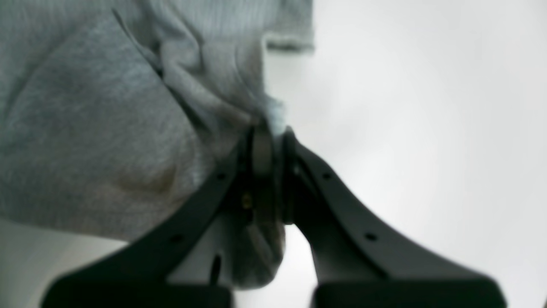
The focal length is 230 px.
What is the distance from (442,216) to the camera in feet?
0.827

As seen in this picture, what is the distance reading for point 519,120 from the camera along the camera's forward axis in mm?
284

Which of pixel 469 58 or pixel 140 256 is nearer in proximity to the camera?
pixel 140 256

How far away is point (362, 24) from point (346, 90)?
0.240ft

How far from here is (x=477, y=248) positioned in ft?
0.856

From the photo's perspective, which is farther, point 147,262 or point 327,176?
point 327,176

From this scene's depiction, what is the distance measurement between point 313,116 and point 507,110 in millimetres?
252

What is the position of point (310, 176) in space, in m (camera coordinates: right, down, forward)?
(0.013, 0.008, 0.085)

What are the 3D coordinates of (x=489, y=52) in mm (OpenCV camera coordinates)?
(258, -122, 277)

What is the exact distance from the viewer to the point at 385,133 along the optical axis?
0.241 meters

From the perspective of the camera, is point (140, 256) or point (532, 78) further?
point (532, 78)

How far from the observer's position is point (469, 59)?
27.0 cm

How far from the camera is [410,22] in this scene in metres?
0.254

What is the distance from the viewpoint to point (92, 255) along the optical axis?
0.170 metres

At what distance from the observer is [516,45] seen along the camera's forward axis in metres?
0.288

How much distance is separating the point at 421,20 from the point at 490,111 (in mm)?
135

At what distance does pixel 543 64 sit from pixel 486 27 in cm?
10.6

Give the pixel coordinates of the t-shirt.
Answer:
[86, 128]
